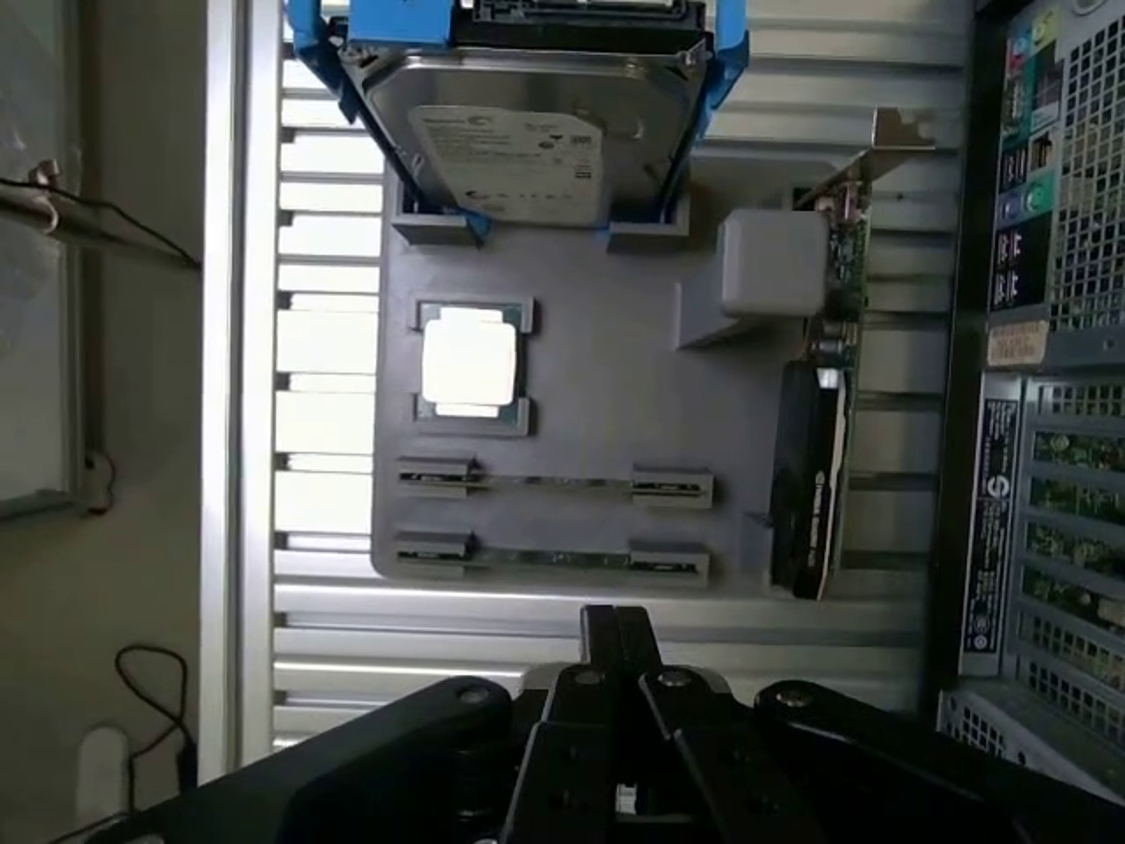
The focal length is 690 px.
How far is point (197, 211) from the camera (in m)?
1.130
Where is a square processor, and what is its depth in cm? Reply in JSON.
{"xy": [471, 366], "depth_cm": 31.9}
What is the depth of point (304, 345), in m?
0.345
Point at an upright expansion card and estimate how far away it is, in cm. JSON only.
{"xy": [814, 484], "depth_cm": 25.7}
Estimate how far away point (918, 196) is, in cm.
33.1
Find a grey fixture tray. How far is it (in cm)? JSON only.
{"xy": [580, 387], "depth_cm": 33.2}
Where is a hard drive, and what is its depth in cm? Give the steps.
Position in the image: (526, 143)
Edges: (345, 114), (711, 114)
Apparent span = 711 - 345 = 366 px
Actual span: about 11.1 cm
Distance from the camera = focal length * actual span / apparent span = 690 * 11.1 / 366 = 20.9 cm
